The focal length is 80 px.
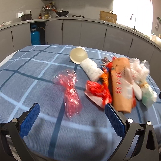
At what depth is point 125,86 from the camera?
0.186 meters

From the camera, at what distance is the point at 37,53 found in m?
0.359

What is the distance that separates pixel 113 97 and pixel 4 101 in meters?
0.280

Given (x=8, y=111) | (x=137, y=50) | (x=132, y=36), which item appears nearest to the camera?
(x=8, y=111)

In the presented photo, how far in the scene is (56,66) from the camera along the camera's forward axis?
0.291 m

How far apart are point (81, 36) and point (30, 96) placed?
1350 millimetres

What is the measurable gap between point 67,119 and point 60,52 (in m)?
0.348

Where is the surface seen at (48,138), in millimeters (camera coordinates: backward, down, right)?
(-106, 105, -55)

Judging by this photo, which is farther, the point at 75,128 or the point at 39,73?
the point at 39,73

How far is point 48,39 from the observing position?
1.541 meters

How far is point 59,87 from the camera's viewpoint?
0.210 m

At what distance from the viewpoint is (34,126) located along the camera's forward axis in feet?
0.386

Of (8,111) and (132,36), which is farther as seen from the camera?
(132,36)

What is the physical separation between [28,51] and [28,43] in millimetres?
1176

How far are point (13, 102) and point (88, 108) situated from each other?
0.601 feet

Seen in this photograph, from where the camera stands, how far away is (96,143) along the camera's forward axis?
0.112m

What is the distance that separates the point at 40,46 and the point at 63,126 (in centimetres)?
50.6

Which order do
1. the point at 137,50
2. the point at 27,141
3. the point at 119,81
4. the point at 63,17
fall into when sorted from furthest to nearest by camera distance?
1. the point at 63,17
2. the point at 137,50
3. the point at 119,81
4. the point at 27,141

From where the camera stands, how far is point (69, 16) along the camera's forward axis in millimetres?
1504

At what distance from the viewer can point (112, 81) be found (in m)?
0.208

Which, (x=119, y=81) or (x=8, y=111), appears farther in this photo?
(x=119, y=81)

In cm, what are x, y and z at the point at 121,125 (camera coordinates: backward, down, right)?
(-6.5, 4.6, 4.4)

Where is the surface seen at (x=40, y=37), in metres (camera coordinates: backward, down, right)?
(-1.514, -1.012, -0.910)
